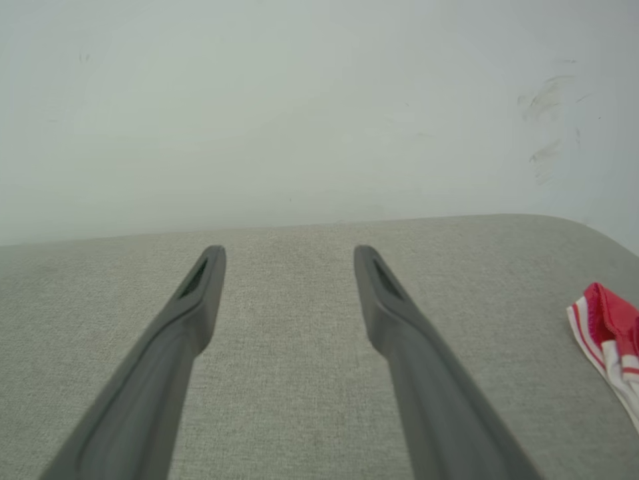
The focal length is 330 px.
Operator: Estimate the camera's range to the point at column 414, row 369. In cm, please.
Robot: ~7.4 cm
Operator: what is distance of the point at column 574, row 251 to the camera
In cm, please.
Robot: ~37.0 cm
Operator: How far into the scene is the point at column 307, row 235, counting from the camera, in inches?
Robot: ~17.1 in
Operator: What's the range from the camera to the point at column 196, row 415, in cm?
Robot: ~21.2 cm
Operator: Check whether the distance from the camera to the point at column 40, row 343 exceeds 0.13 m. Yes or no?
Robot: yes
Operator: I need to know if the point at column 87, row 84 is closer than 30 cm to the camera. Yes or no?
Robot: no
